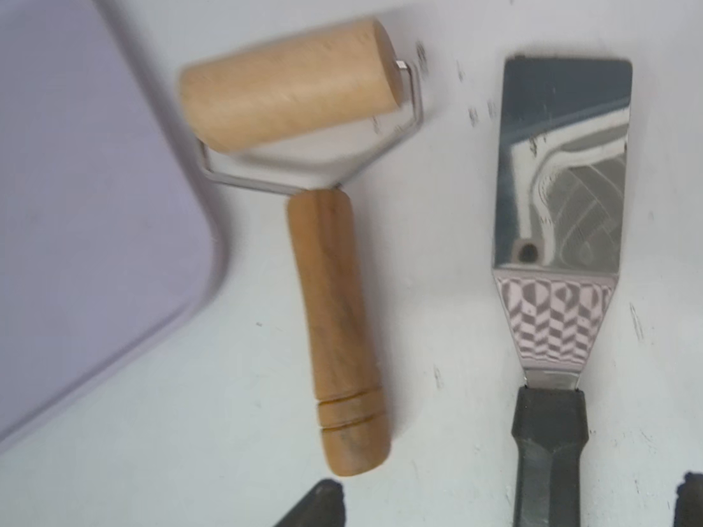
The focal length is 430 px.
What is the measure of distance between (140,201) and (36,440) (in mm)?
118

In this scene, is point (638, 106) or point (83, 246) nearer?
point (638, 106)

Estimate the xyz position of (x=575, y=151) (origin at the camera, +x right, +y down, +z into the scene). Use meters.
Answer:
(0.101, -0.048, 0.175)

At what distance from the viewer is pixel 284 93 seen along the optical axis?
20.6 cm

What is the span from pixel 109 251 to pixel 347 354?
146 mm

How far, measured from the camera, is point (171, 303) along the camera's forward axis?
0.251 meters

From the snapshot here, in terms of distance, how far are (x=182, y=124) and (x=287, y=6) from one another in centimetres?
8.6

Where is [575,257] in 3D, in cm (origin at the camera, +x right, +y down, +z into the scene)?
(9.9, -0.2, 17.2)

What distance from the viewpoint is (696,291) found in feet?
0.548

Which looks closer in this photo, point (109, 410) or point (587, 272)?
point (587, 272)

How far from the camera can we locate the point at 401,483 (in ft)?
0.665

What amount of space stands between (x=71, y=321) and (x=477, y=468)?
21.6 centimetres

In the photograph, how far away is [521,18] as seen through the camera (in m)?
0.213

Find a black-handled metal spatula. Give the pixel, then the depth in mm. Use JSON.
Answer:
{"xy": [563, 165], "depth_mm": 176}

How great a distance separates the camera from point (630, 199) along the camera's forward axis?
0.596ft

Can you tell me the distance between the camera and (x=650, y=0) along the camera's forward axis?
0.625 feet

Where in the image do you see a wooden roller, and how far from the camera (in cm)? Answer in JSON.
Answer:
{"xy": [333, 310], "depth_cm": 19.7}

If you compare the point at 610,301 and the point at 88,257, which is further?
the point at 88,257

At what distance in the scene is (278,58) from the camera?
205mm
